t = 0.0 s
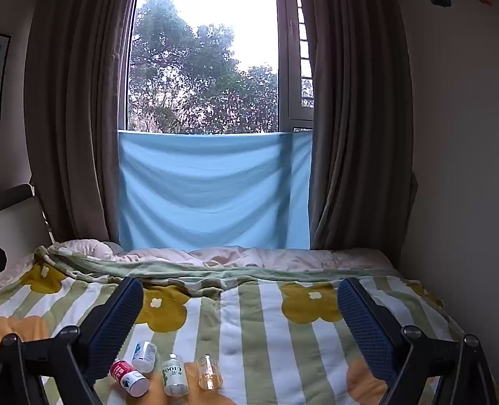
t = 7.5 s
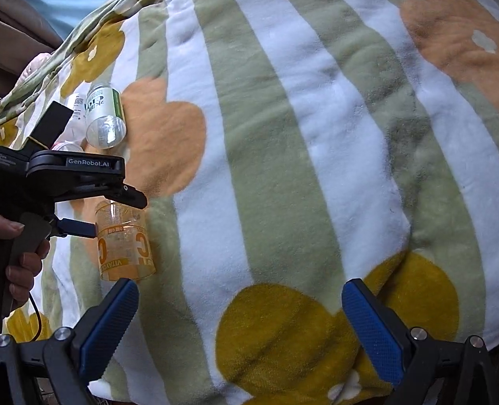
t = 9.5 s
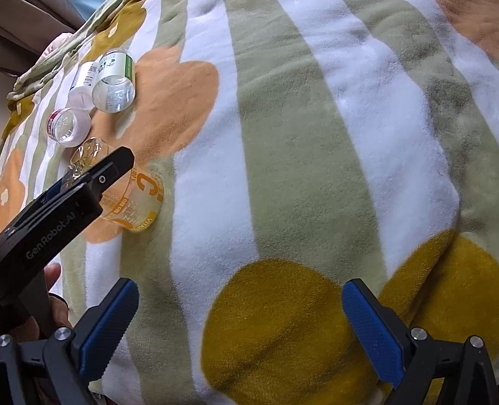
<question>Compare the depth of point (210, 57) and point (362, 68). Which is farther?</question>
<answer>Point (210, 57)</answer>
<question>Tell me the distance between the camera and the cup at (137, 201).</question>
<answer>Approximately 181 mm</answer>
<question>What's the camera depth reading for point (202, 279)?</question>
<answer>Approximately 163 mm</answer>
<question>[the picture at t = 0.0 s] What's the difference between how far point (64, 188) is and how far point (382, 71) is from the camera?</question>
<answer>Approximately 164 mm</answer>
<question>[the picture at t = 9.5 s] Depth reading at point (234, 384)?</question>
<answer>Approximately 136 mm</answer>
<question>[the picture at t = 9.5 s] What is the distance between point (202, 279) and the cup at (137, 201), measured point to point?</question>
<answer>Approximately 82 mm</answer>
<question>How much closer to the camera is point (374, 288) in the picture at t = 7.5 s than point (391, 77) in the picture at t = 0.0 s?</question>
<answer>673 mm</answer>
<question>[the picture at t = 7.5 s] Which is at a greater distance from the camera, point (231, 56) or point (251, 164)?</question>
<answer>Point (231, 56)</answer>
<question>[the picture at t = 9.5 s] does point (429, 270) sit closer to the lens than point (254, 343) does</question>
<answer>Yes</answer>
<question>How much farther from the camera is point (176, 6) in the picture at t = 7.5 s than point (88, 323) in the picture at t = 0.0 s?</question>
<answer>281 mm</answer>
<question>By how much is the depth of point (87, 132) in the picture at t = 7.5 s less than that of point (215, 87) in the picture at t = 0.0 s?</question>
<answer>848 mm</answer>
